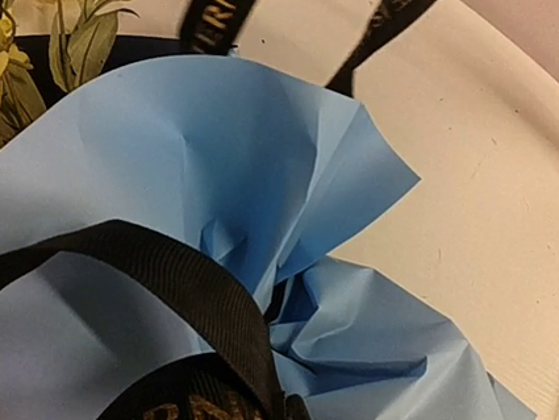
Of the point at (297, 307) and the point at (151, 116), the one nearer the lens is the point at (151, 116).
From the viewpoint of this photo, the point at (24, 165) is 89 mm away.
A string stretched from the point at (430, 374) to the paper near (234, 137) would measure 101 mm.
